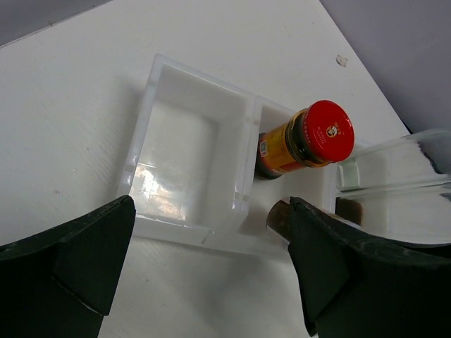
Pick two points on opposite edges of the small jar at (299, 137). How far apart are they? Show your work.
Real span ≈ 5.7 cm
Opposite edges: (292, 116), (308, 166)
Span in the image = √((308 - 292)² + (166 - 116)²) = 52 px
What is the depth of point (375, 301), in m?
0.06
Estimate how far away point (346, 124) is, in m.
0.29
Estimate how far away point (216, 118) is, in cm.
36.0
